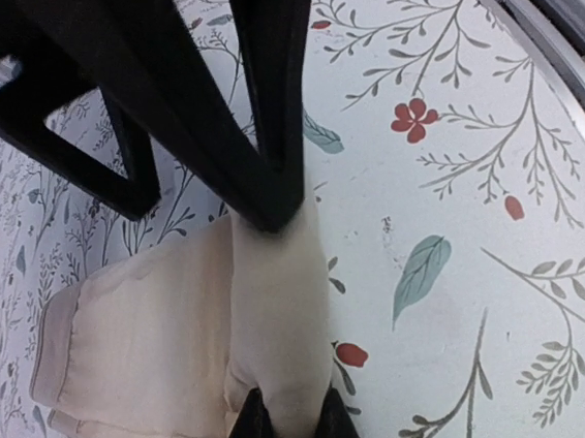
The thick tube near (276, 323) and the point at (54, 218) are 22.0 centimetres apart.
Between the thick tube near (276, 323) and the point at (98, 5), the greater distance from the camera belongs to the thick tube near (276, 323).
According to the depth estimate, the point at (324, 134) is 13.7 centimetres from the camera.
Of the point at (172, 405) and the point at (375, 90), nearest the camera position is the point at (172, 405).
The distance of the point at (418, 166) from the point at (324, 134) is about 4.1 centimetres.
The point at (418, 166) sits 11.6 centimetres from the camera.
